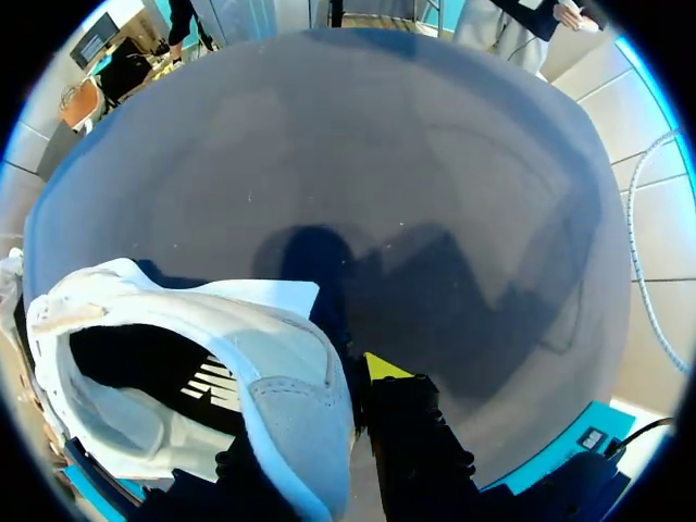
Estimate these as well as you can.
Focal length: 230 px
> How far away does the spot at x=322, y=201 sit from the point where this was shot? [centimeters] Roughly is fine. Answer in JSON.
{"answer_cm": 16}
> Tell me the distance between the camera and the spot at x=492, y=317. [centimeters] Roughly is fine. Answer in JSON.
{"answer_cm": 17}
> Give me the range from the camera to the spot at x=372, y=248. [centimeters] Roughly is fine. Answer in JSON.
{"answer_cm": 16}
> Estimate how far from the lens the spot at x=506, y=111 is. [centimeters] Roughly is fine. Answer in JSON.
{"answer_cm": 18}
